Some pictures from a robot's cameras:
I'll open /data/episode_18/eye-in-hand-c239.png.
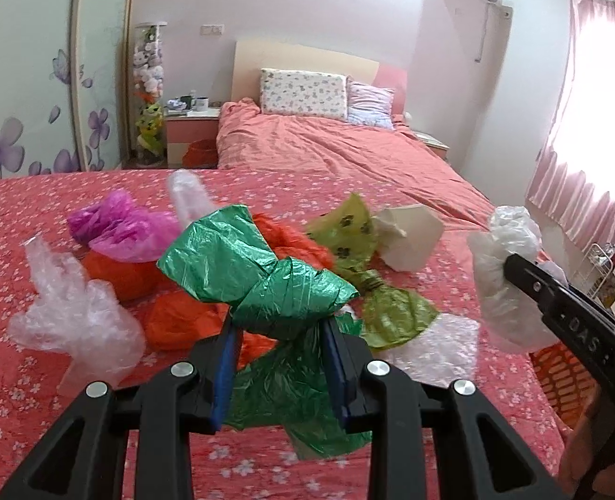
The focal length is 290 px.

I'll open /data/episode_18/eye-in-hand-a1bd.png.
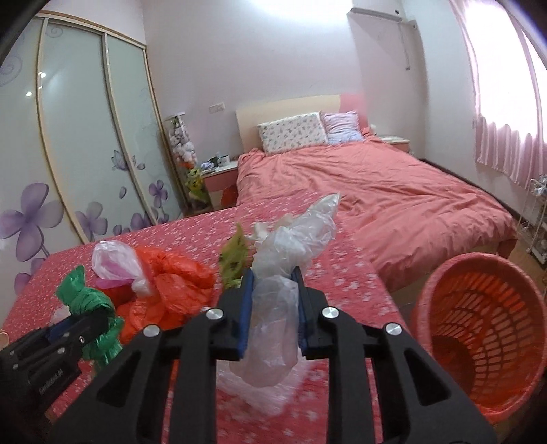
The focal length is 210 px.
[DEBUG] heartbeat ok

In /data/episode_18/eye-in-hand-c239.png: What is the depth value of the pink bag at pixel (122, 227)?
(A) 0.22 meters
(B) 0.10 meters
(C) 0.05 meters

(A) 0.22 meters

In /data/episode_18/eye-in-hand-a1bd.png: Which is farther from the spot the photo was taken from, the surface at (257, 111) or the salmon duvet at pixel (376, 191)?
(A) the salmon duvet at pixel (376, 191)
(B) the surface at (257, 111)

(B) the surface at (257, 111)

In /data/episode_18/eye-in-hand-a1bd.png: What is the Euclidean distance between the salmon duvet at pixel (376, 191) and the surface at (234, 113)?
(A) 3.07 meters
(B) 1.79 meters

(B) 1.79 meters

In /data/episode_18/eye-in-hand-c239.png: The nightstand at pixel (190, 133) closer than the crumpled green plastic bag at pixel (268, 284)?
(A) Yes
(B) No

(B) No

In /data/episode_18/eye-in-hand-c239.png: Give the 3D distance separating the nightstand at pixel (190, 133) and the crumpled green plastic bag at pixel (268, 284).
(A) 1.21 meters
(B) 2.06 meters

(B) 2.06 meters

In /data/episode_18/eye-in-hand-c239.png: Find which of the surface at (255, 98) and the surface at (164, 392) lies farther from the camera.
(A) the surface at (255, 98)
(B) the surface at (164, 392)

(A) the surface at (255, 98)

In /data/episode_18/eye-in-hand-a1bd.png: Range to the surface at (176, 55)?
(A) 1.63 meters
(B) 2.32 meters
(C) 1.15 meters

(A) 1.63 meters

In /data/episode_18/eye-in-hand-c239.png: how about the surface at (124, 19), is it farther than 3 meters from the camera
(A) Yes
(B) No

(B) No

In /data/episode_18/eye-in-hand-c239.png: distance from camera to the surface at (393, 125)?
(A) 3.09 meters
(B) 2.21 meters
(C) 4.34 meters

(B) 2.21 meters

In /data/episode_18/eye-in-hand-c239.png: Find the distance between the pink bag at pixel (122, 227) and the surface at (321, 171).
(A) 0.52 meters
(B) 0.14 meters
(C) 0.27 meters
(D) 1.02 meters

(D) 1.02 meters

